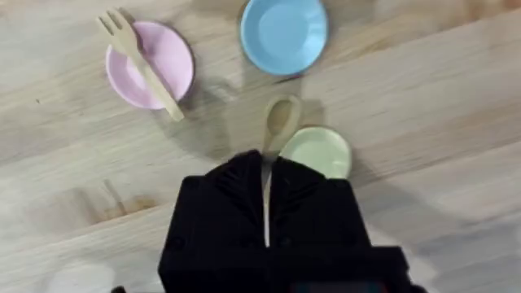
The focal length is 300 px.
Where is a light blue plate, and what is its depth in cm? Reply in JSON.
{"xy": [285, 24], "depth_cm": 27.7}
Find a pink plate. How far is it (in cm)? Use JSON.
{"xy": [165, 50], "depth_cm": 27.5}
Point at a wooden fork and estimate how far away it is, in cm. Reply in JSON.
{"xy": [115, 25], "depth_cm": 26.3}
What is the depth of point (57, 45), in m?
0.28
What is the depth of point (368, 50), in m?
0.29
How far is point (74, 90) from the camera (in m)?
0.29
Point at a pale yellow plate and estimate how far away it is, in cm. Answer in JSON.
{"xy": [317, 147], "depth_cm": 31.2}
